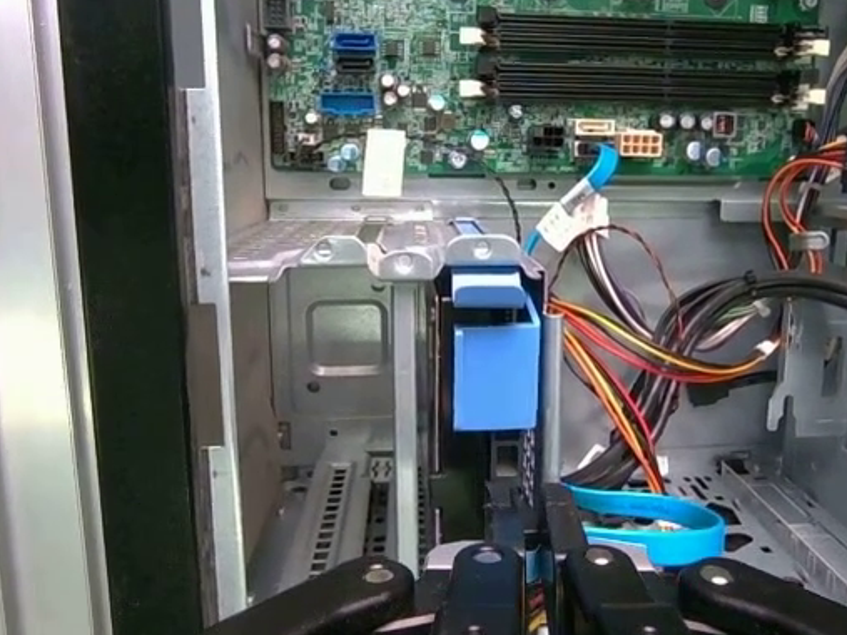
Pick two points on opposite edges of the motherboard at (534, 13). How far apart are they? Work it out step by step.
True size ≈ 24.3 cm
Endpoints: (263, 13), (817, 13)
Size in pixels = 817 - 263 = 554 px
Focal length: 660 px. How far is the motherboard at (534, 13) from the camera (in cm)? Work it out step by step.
Distance = focal length * true size / size in pixels = 660 * 24.3 / 554 = 28.9 cm
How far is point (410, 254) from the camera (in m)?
0.153
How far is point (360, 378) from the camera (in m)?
0.314
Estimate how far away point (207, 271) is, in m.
0.139
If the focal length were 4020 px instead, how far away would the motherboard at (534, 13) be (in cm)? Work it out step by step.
Distance = focal length * true size / size in pixels = 4020 * 24.3 / 554 = 176.3 cm
